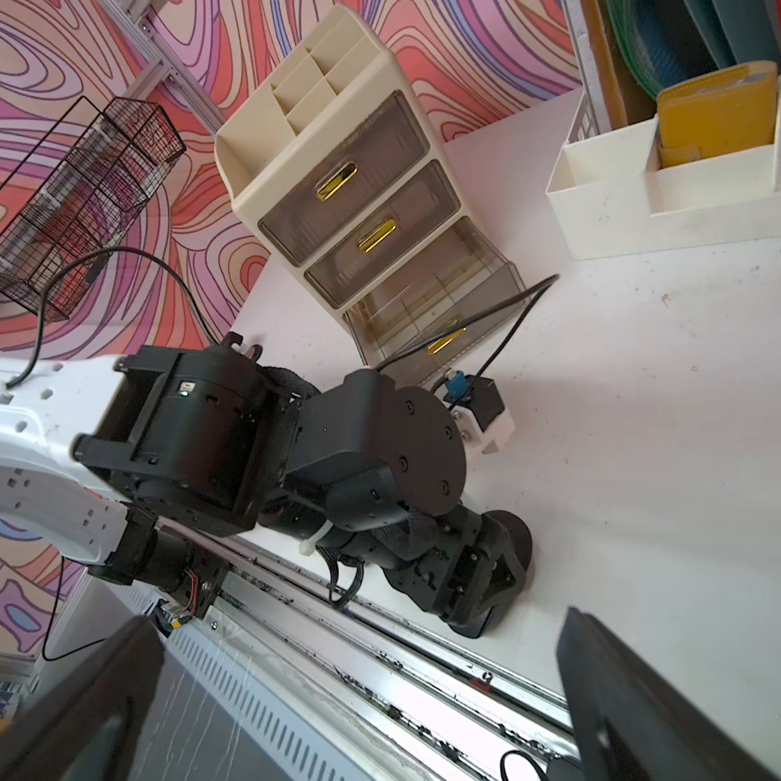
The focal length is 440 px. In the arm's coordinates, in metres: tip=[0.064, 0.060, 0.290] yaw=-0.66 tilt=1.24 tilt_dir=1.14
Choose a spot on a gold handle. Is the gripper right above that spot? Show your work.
Gold handle: pixel (340, 177)
Where the gripper would land: (622, 743)
Gap right in the image ~ -0.085 m
Gap up in the image ~ 0.433 m
Image right, in the arm's axes = (cos(yaw), sin(yaw)) = (cos(-0.66), sin(-0.66)) = (0.790, -0.613)
Image up, in the arm's axes = (-sin(yaw), cos(yaw)) = (0.613, 0.790)
Move = gap right * image right + gap up * image up = -0.085 * (0.790, -0.613) + 0.433 * (0.613, 0.790) = (0.198, 0.394) m
Target = tip + move = (0.064, 0.060) + (0.198, 0.394) = (0.262, 0.454) m
Distance to move = sqrt(0.198**2 + 0.394**2) = 0.441 m
Lined up (within 0.02 m)? 0.441 >= 0.02, so no
